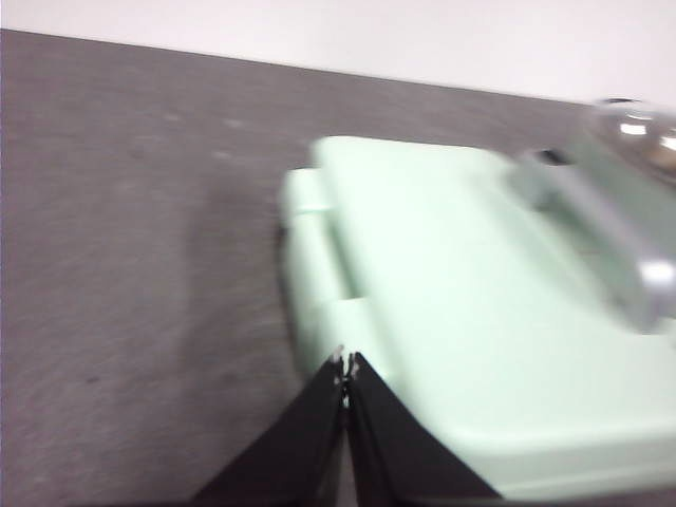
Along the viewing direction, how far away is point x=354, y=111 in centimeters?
61.6 cm

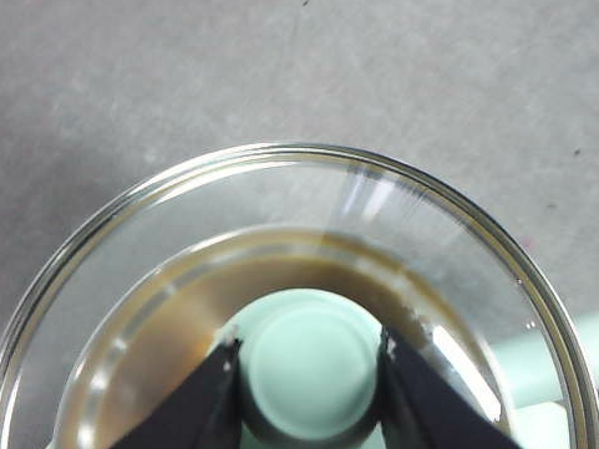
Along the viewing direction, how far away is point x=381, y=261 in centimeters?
17.3 cm

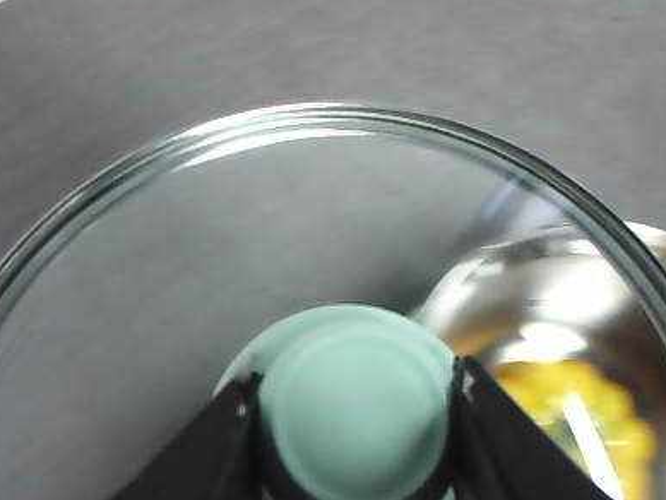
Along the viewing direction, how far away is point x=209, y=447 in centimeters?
9.6 cm

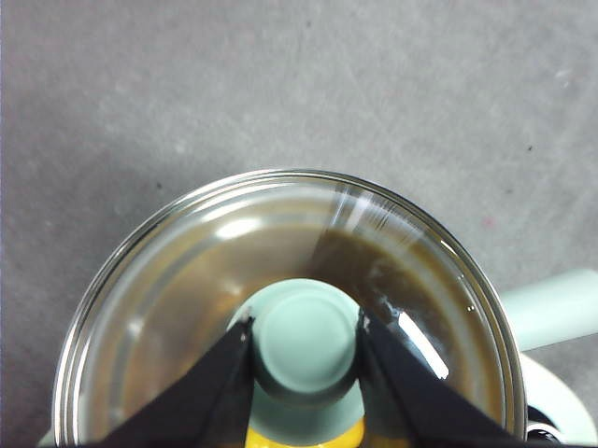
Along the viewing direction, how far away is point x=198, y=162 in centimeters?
35.5 cm

